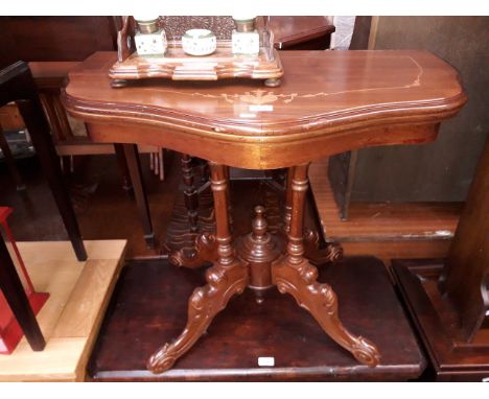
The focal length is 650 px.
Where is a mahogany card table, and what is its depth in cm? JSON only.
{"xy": [270, 141], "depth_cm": 122.6}
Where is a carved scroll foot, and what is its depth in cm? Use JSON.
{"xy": [202, 311], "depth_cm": 154.6}
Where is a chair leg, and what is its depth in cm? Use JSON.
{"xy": [52, 169], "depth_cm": 162.0}
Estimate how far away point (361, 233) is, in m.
1.86
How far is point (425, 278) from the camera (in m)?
1.77
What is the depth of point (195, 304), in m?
1.53
